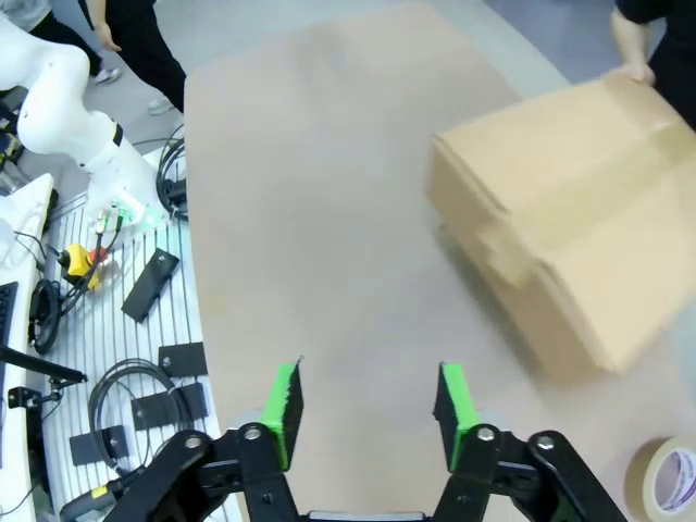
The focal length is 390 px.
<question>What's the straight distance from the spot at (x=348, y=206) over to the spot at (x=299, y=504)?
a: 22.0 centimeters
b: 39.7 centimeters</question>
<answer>b</answer>
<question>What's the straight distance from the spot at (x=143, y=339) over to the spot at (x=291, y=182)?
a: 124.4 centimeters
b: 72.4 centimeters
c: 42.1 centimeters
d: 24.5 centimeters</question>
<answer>c</answer>
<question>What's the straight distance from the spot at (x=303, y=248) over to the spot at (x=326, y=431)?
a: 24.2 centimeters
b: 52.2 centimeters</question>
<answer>a</answer>
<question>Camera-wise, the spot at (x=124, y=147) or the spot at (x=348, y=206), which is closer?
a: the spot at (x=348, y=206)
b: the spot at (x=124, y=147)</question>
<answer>a</answer>
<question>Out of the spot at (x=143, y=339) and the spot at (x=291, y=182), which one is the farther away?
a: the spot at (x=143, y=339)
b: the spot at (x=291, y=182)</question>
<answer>a</answer>
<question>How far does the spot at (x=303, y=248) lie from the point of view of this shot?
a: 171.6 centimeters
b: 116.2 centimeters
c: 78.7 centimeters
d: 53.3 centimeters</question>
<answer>d</answer>
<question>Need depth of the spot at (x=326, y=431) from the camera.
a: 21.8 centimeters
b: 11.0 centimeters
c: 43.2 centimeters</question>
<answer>c</answer>
